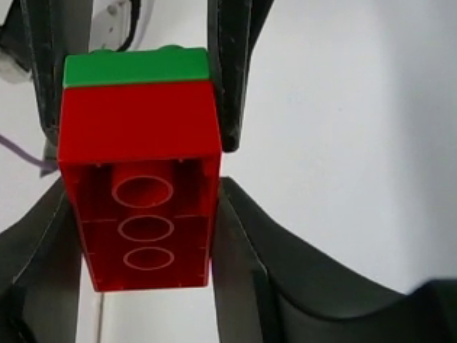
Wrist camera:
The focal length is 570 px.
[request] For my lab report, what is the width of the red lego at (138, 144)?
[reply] 31 mm
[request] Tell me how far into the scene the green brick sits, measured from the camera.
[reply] 125 mm
